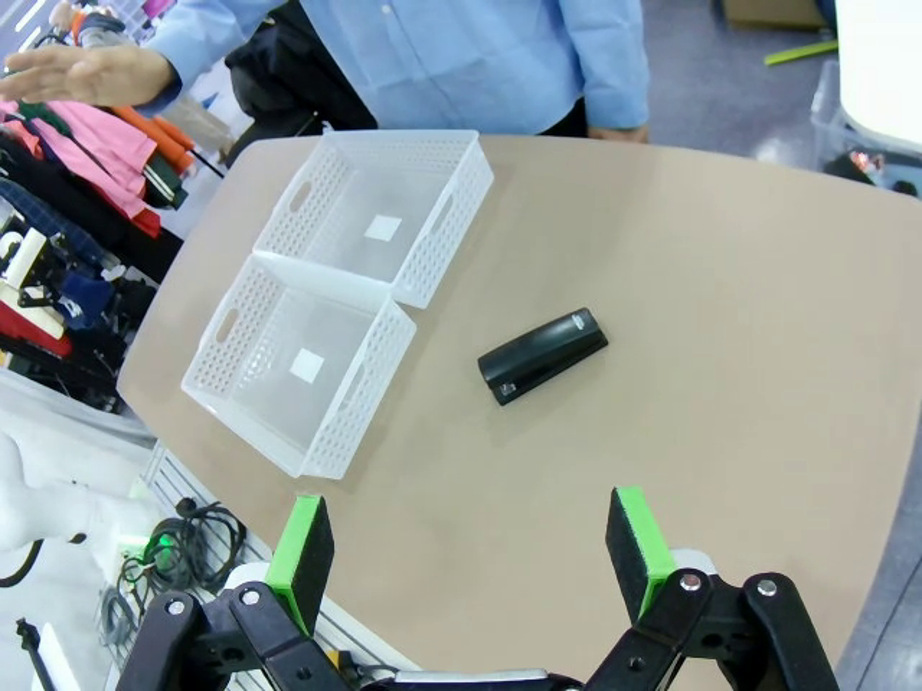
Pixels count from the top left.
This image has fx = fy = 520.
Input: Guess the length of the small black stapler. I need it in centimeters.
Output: 11.1cm
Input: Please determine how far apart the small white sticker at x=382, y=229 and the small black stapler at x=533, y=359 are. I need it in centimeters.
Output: 32.7cm
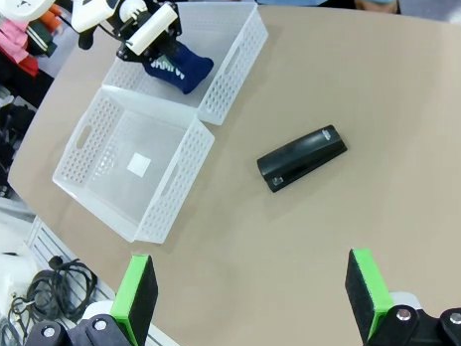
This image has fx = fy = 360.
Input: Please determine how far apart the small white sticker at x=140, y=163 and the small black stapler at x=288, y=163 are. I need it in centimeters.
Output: 31.1cm
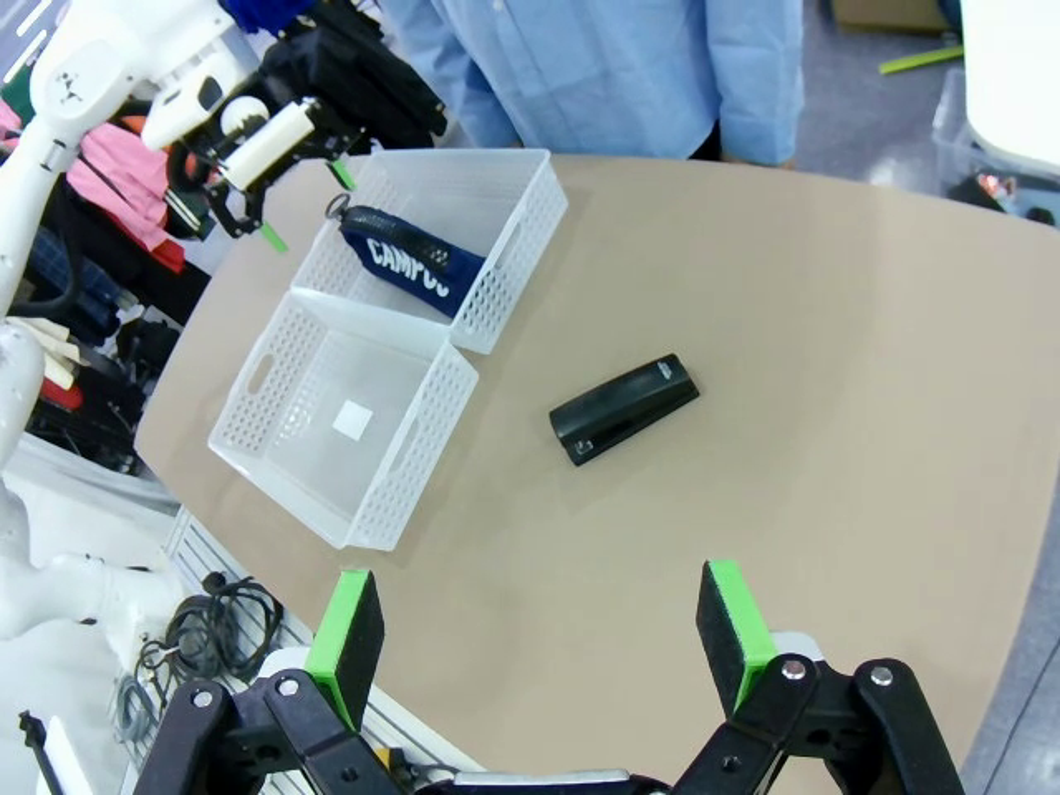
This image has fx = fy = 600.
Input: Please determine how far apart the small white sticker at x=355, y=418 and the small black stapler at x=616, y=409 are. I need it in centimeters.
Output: 32.2cm
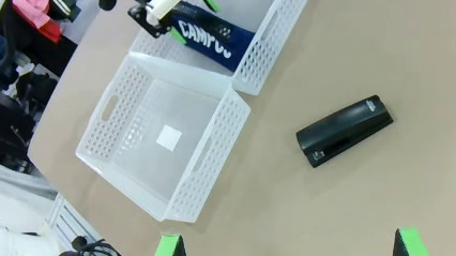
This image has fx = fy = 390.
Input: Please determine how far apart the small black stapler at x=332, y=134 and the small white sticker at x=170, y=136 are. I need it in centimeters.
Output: 31.4cm
